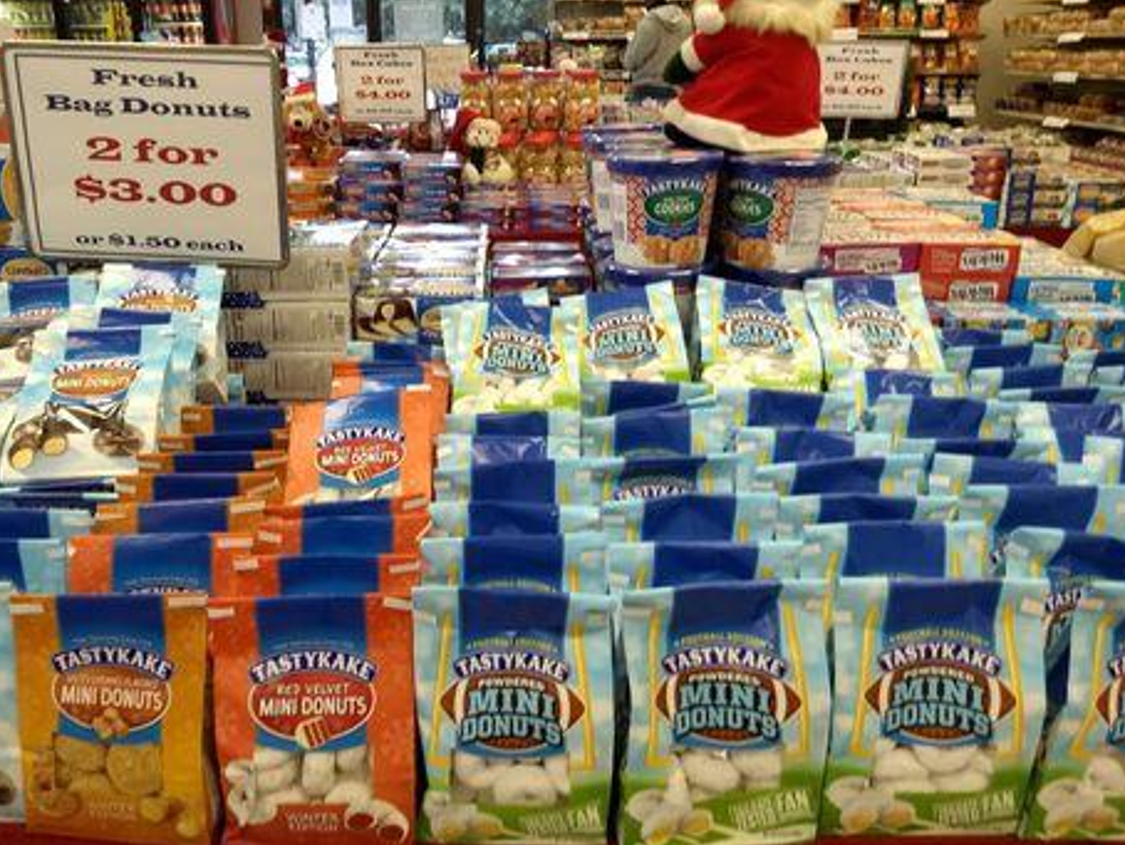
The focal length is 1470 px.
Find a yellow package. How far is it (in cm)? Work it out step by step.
Position in the image: (115, 717)
Endpoints: (95, 595), (140, 843)
Size in the image = √((140 - 95)² + (843 - 595)²) = 252 px
Actual size ≈ 20.3 cm
Distance = focal length · actual size / size in the image = 1470 · 20.3 / 252 = 118.4 cm
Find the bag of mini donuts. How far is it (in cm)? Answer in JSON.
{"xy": [315, 722], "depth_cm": 118.1}
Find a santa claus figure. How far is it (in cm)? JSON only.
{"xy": [754, 50], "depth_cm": 208.4}
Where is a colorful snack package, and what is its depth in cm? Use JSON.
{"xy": [724, 717], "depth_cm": 117.4}
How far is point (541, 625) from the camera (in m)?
1.171
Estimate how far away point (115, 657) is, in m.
1.183
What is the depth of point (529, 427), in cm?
144.9
